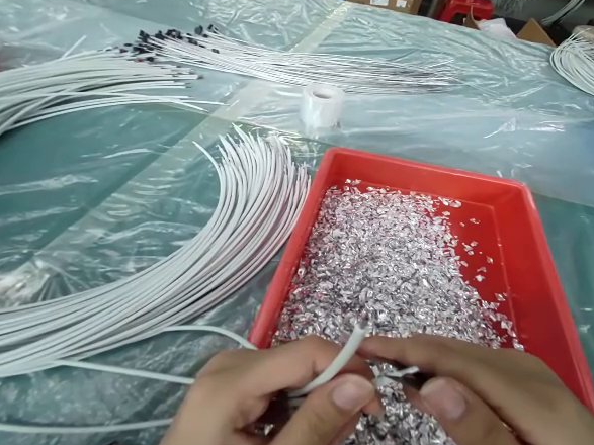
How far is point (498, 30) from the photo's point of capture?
1.017 m

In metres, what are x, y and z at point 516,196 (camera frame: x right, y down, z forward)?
(0.258, -0.040, 0.337)

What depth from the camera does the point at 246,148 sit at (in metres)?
0.406

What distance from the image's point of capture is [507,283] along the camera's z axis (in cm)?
32.9

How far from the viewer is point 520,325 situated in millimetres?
305

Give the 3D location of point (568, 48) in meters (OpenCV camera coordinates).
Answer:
(0.673, -0.569, 0.598)

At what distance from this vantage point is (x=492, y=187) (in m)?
0.349

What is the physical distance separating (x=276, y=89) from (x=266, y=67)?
7.6 centimetres

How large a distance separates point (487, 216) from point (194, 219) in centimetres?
34.8

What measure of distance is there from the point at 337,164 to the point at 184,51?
16.52 inches

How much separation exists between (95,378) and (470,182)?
41.1 centimetres

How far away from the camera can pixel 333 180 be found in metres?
0.391

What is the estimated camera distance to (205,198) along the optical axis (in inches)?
14.89

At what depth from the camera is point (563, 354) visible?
0.816ft

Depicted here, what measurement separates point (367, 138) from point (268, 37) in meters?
0.413

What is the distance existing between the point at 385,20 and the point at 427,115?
507mm

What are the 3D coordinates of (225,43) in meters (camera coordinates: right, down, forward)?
(-0.141, -0.458, 0.560)

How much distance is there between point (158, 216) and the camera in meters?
0.363
